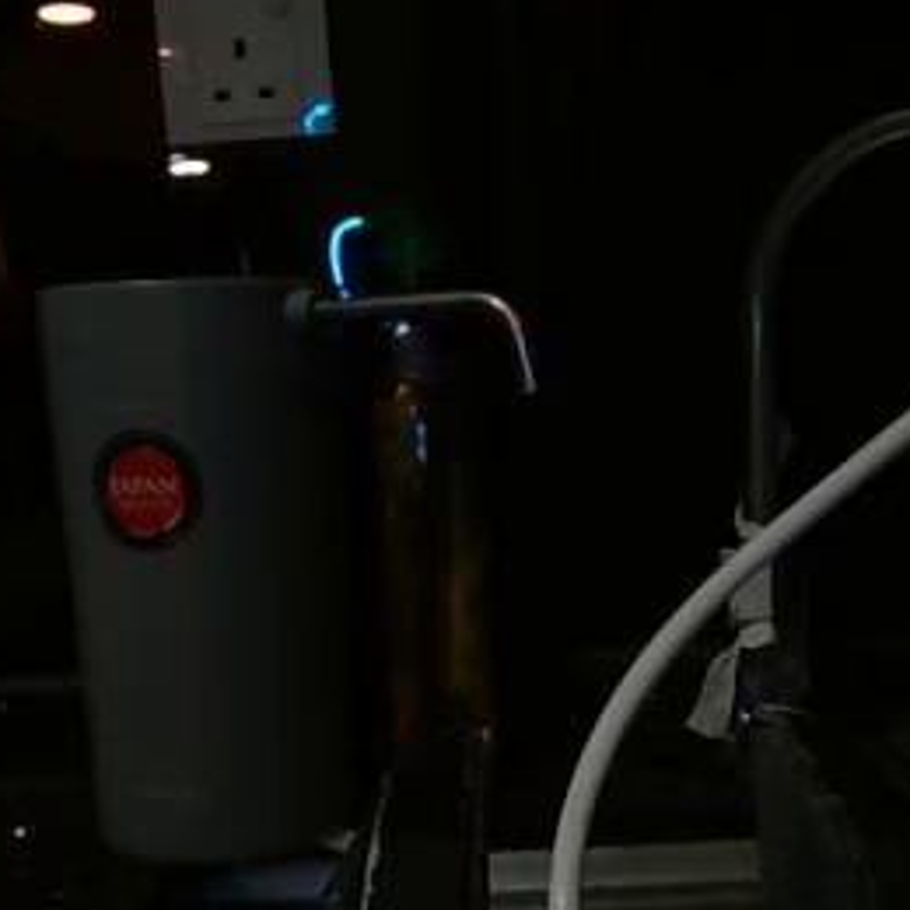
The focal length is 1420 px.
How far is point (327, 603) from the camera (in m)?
0.61
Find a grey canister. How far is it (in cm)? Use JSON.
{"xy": [197, 414], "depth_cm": 56.5}
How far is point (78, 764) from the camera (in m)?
0.72
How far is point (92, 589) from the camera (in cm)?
58.8
